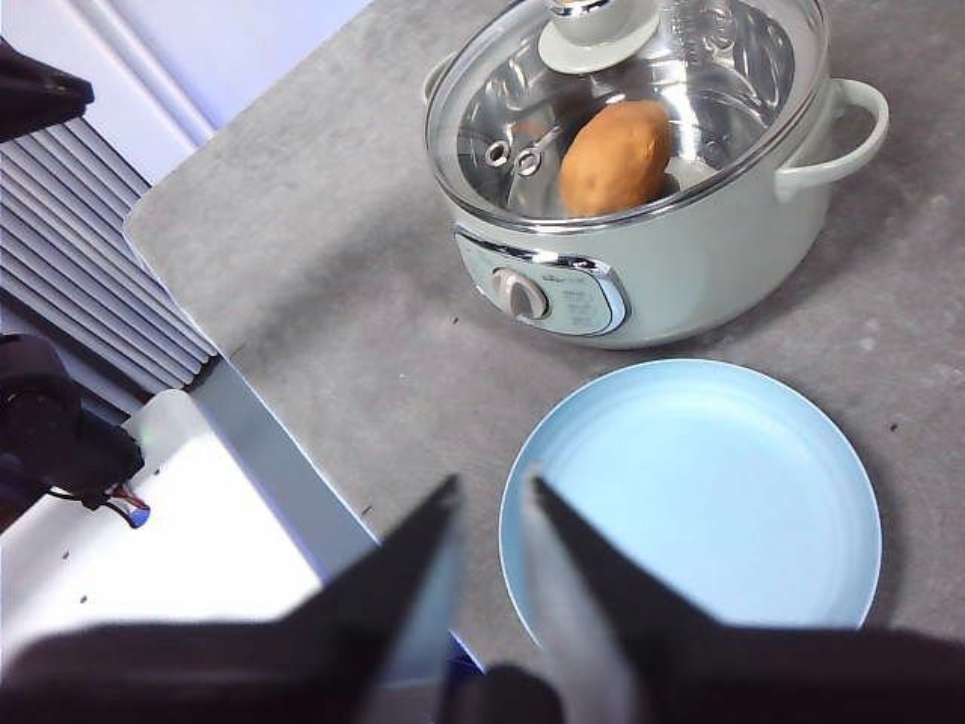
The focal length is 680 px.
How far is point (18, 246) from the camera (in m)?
1.352
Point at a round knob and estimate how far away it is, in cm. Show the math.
Position in the image: (520, 297)
Edges: (493, 283), (548, 310)
Size in pixels = √((548 - 493)² + (310 - 283)²) = 61 px
True size ≈ 3.8 cm
Distance = focal length · true size / size in pixels = 680 · 3.8 / 61 = 42.4 cm
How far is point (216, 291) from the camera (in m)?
0.656
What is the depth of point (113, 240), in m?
1.488
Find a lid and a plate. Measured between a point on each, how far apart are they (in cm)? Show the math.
Lid: pixel (732, 67), depth ≈ 45.5 cm
Plate: pixel (704, 468), depth ≈ 39.8 cm
Gap in the image plane ≈ 26.1 cm
Depth gap = 45.5 - 39.8 = 5.7 cm
Distance = √(gap in the image plane² + depth gap²) = √(26.1² + 5.7²) = 26.7 cm
